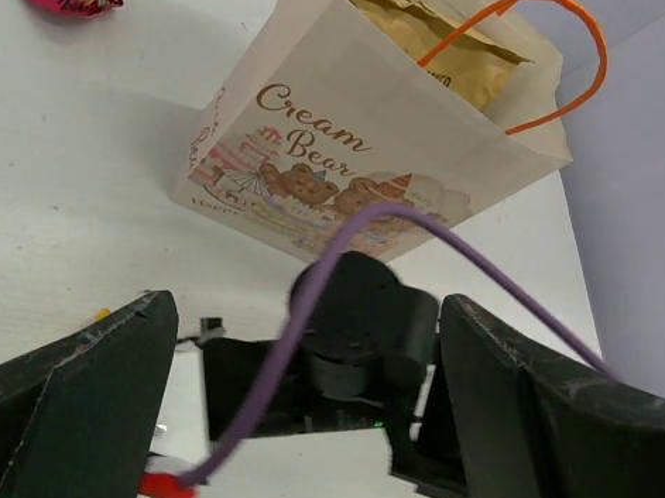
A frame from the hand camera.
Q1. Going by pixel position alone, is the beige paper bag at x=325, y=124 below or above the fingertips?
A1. Above.

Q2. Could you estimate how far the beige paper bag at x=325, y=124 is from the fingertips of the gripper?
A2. ~25.4 cm.

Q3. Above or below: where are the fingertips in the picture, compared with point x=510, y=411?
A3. Above.

